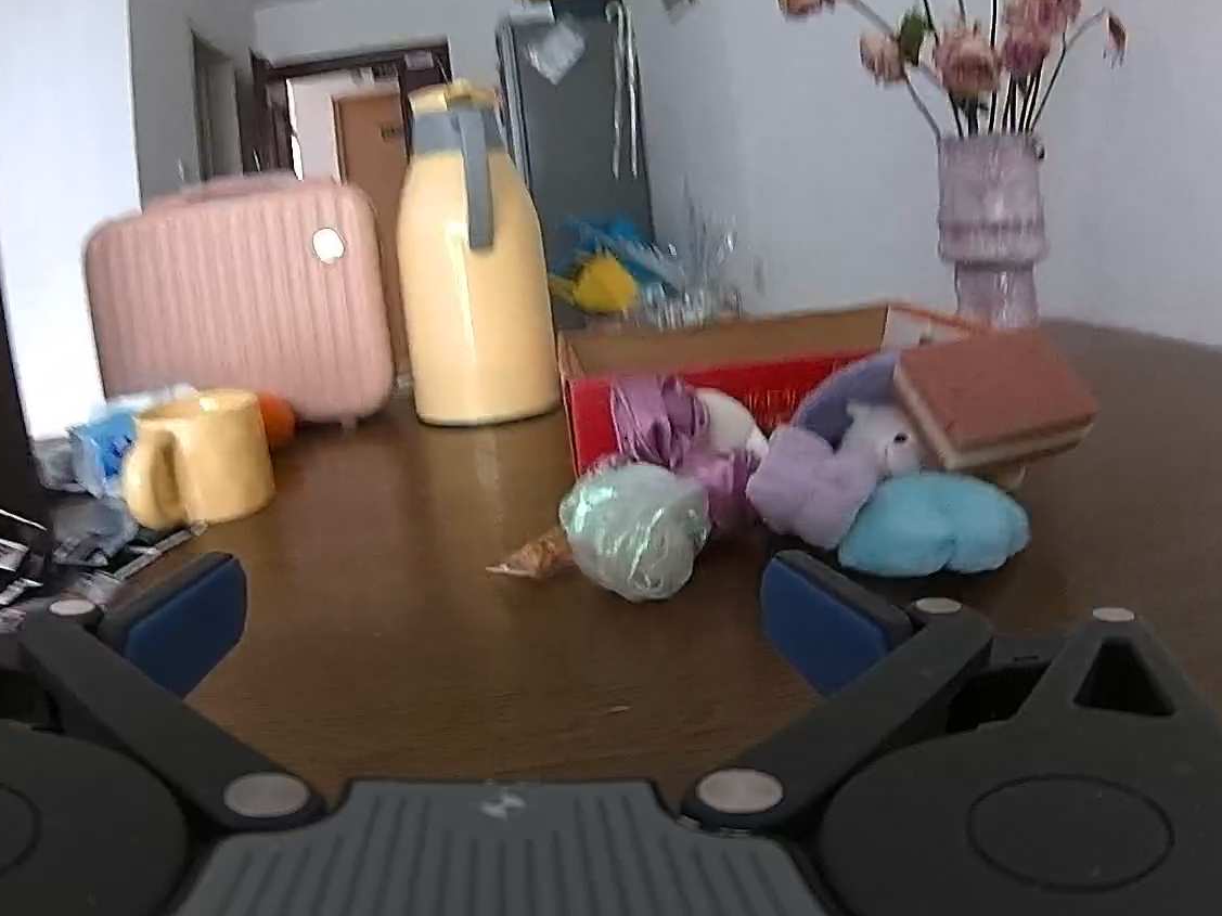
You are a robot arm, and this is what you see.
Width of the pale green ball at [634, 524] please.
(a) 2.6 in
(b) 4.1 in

(a)

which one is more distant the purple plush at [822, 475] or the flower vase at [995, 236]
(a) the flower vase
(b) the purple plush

(a)

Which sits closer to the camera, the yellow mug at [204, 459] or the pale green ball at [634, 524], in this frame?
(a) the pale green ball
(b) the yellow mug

(a)

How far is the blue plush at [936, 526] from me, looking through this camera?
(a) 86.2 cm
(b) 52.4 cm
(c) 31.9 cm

(c)

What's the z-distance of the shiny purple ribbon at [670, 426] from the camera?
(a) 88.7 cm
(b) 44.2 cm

(b)

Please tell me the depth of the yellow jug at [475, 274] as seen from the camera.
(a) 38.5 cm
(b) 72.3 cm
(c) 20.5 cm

(b)

